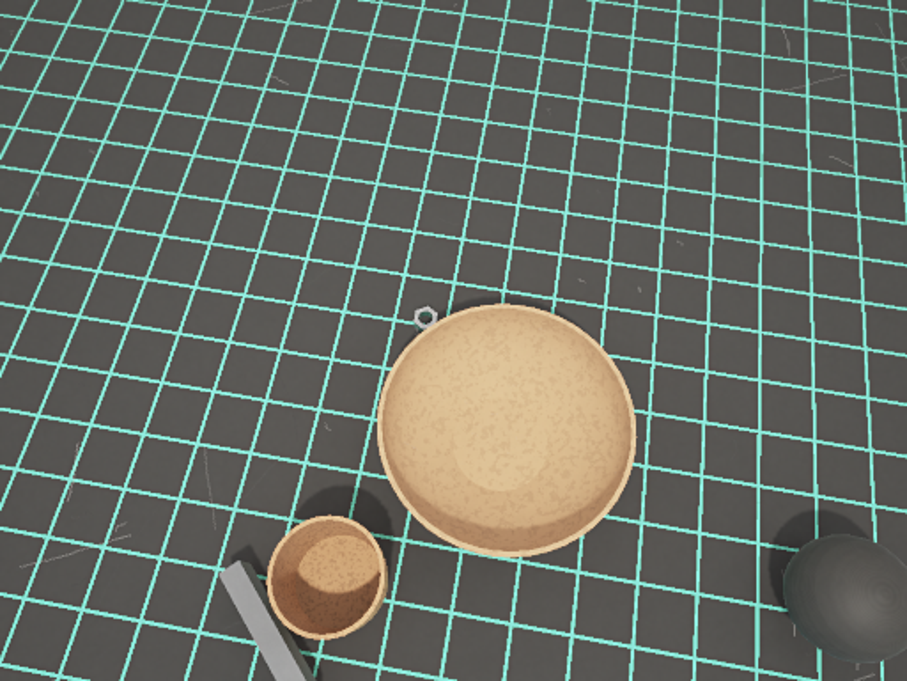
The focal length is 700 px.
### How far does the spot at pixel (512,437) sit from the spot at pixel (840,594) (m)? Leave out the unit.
0.168

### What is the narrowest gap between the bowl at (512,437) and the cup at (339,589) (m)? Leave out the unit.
0.020

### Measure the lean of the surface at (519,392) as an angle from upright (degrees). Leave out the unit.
63

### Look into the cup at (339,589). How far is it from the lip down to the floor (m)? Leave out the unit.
0.044

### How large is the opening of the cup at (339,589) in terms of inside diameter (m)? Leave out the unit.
0.049

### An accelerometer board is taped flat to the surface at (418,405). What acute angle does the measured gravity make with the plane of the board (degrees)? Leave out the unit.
48

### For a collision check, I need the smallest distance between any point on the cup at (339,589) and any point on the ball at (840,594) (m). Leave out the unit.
0.189

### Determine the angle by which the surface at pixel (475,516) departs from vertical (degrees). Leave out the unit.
53

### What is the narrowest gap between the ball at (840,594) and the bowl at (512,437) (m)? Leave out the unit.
0.089

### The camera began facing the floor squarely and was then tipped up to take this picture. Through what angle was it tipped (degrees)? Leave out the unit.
22

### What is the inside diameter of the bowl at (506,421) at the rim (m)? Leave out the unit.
0.122

